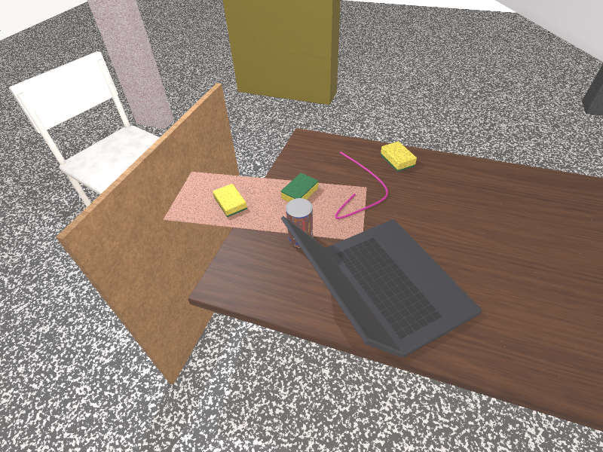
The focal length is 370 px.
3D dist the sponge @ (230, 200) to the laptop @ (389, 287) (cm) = 50.7
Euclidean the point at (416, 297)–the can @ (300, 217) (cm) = 32.7
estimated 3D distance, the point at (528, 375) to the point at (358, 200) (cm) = 58.7
